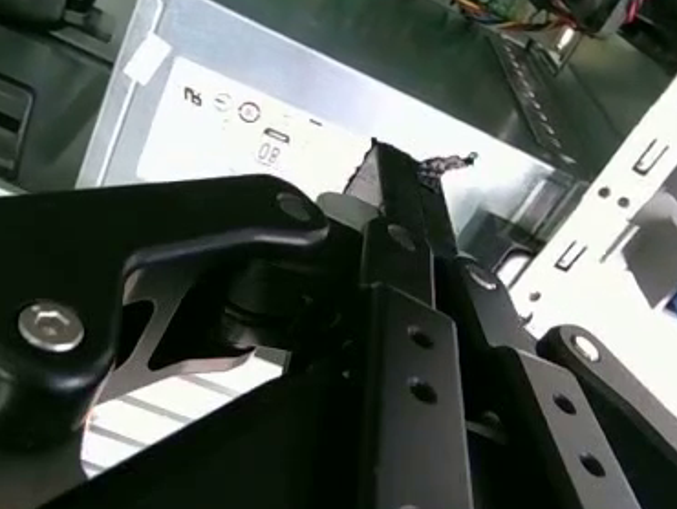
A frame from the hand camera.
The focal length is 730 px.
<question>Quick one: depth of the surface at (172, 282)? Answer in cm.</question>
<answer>The depth is 9.7 cm.</answer>
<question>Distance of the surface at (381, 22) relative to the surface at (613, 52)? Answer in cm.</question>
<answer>They're about 8.5 cm apart.</answer>
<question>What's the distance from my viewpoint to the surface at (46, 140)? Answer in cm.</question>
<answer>Estimated at 27.9 cm.</answer>
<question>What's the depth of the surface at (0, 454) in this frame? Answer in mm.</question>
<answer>Close to 72 mm.</answer>
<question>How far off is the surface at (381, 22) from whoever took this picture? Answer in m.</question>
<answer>I'd say 0.262 m.</answer>
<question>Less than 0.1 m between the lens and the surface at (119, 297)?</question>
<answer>yes</answer>
